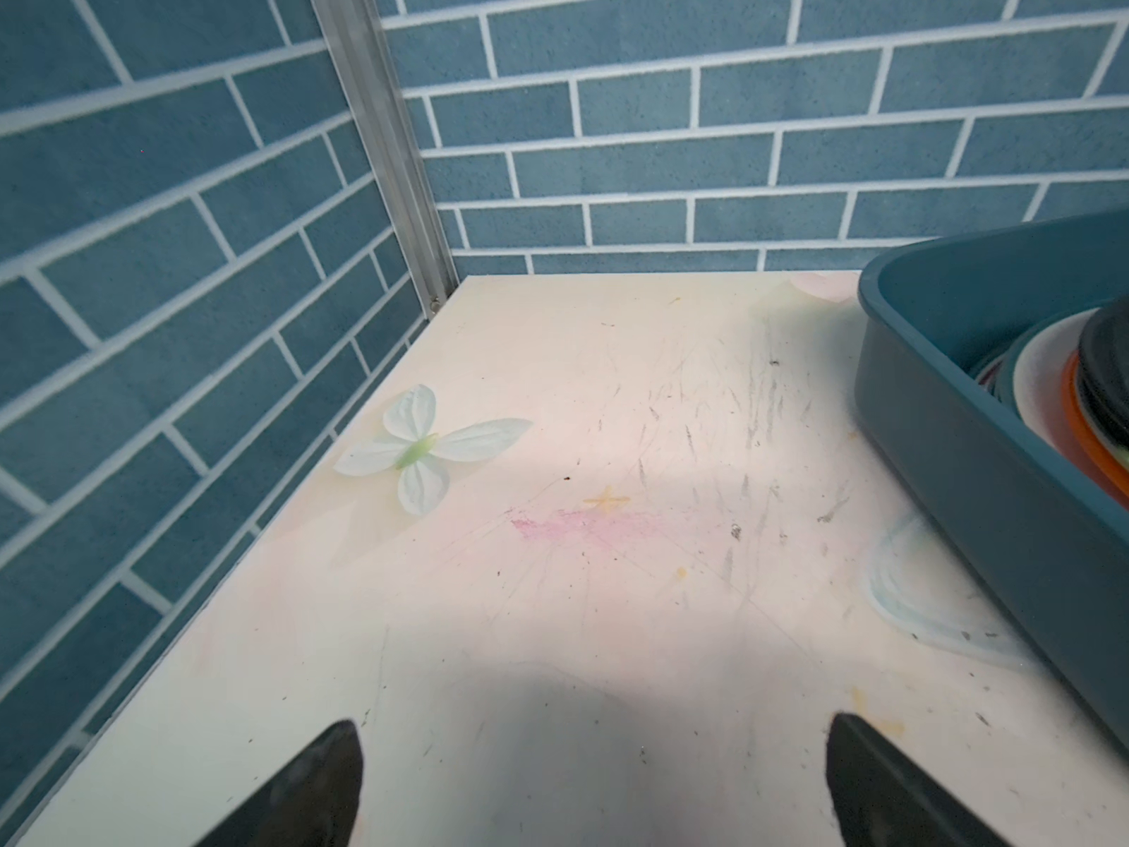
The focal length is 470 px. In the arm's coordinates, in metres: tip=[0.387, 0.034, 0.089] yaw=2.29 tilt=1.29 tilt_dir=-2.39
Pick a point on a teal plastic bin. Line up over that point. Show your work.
Teal plastic bin: pixel (983, 292)
Going straight down, the gripper lands at: (610, 838)
Gap right in the picture ≈ 0.210 m
Gap up in the picture ≈ 0.206 m
Picture right, in the arm's axes = (cos(yaw), sin(yaw)) = (cos(2.29), sin(2.29)) = (-0.659, 0.752)
Picture up, in the arm's axes = (-sin(yaw), cos(yaw)) = (-0.752, -0.659)
Move = gap right × picture right + gap up × picture up = 0.210 × (-0.659, 0.752) + 0.206 × (-0.752, -0.659) = (-0.293, 0.022) m
Goal = tip + move = (0.387, 0.034) + (-0.293, 0.022) = (0.094, 0.056) m
Distance to move = √((-0.293)² + 0.022²) = 0.294 m
Lined up to begin with (within 0.02 m)? 0.294 ≥ 0.02, so no
